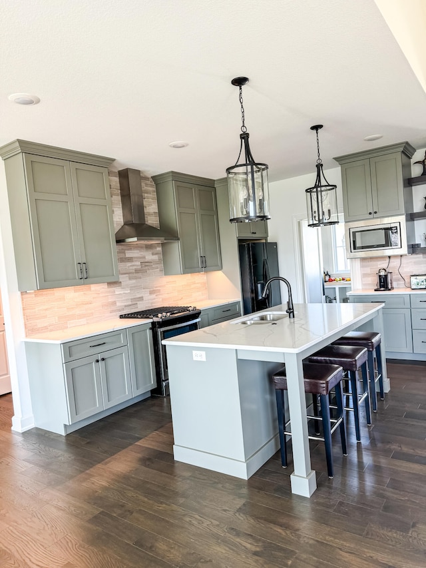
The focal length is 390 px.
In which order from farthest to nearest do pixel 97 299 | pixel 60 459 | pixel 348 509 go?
pixel 97 299, pixel 60 459, pixel 348 509

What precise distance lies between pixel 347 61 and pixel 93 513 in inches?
126

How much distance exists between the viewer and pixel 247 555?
188cm

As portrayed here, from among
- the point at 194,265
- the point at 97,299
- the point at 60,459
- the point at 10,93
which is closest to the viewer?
the point at 10,93

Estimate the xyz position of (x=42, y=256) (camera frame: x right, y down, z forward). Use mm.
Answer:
(-1555, -256, 3584)

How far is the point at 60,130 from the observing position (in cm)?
327

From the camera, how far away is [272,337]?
2.64 meters

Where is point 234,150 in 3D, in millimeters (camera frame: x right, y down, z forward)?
(237, -1458, 4293)

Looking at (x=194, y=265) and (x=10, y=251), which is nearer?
(x=10, y=251)

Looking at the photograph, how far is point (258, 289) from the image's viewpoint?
575 centimetres

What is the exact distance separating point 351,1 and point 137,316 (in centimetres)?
339

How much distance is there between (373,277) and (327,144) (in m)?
2.01

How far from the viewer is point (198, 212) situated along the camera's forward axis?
17.9 feet

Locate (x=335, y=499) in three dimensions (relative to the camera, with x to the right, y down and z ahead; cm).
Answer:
(70, 123, 224)

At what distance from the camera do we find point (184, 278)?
5672 millimetres

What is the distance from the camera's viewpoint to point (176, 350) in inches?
112

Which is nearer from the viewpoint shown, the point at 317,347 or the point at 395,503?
the point at 395,503

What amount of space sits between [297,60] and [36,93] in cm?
170

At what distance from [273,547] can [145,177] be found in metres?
4.36

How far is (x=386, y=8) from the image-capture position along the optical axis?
2.14 meters

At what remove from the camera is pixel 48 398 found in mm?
3596

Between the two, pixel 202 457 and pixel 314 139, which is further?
pixel 314 139

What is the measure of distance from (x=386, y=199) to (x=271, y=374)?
306cm
